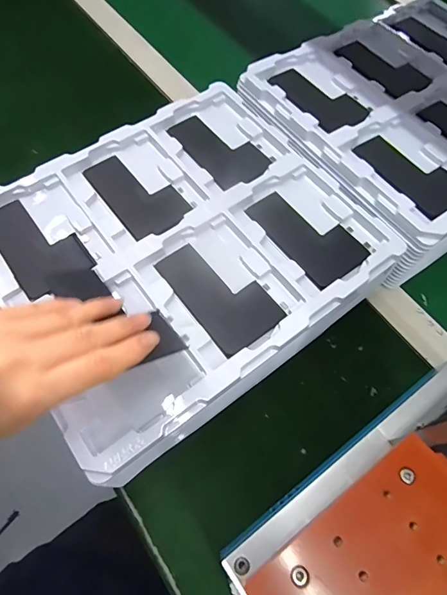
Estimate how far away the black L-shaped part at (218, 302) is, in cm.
33.4
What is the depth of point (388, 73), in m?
0.462
